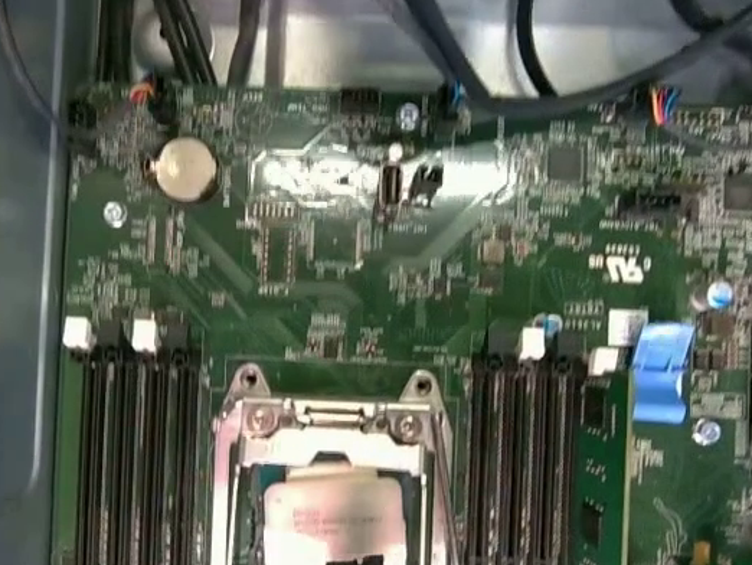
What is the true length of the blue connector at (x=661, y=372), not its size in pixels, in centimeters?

Best guess, 3.1 centimeters.

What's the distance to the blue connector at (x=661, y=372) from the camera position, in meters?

Its depth is about 0.180 meters.

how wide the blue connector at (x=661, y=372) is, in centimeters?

1.7 centimeters or so.

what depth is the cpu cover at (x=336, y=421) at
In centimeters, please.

17.9 centimeters from the camera.

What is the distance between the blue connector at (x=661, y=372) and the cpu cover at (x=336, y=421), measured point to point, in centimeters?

Just about 10.5 centimeters.

